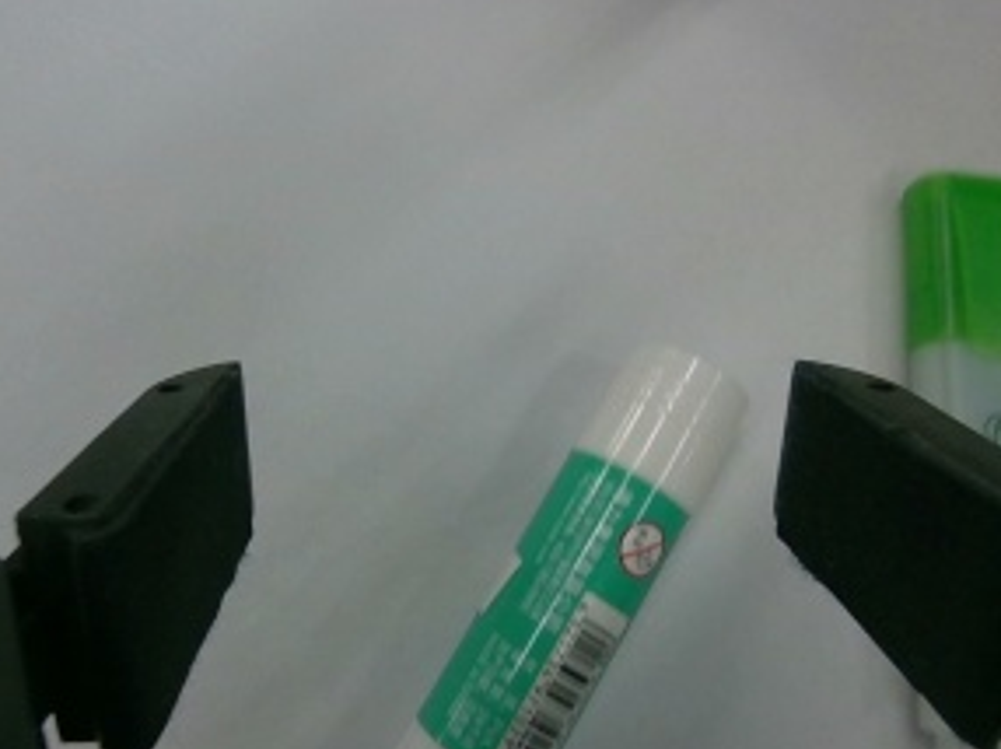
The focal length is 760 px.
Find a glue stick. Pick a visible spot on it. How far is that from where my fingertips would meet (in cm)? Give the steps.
Where the fingertips would meet: pixel (519, 404), depth ≈ 11.4 cm
Glue stick: pixel (579, 572), depth ≈ 13.4 cm
Ahead = object depth - fingertip depth = 13.4 - 11.4 = 2.0 cm
Right of the fingertips ≈ 1.2 cm
Down from the fingertips ≈ 3.1 cm
Total distance = sqrt(ahead^2 + right^2 + down^2) = sqrt(2.0^2 + 1.2^2 + 3.1^2) = 3.9 cm
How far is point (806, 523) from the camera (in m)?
0.10
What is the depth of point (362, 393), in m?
0.17
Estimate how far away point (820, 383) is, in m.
0.09
